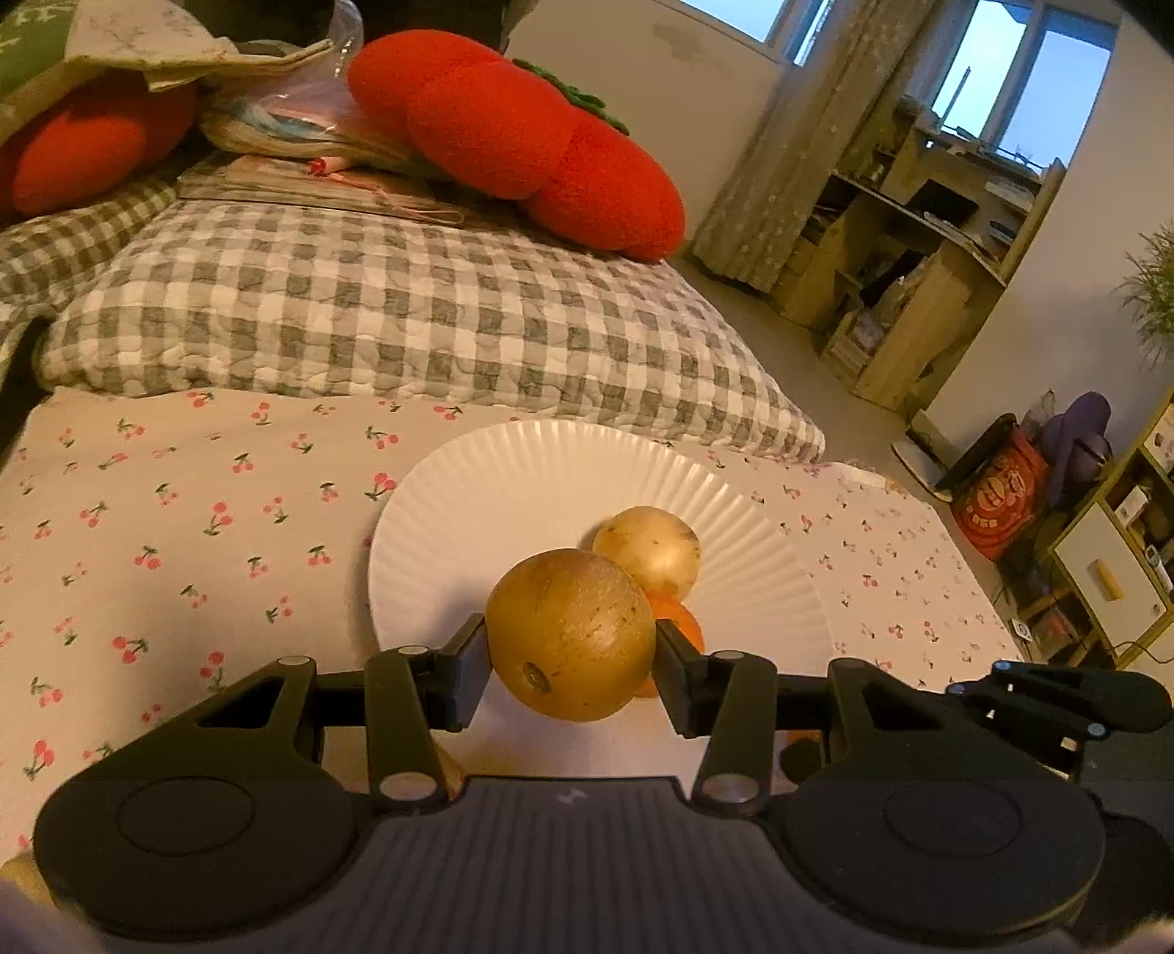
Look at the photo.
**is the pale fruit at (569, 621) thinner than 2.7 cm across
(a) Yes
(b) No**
(b)

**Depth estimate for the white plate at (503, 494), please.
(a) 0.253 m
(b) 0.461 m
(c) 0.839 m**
(a)

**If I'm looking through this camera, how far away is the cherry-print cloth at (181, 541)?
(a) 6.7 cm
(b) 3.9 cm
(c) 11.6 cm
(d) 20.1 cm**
(d)

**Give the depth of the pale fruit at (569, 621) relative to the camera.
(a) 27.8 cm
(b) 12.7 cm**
(b)

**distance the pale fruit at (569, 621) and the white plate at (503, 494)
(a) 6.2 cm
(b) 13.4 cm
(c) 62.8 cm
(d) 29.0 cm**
(b)

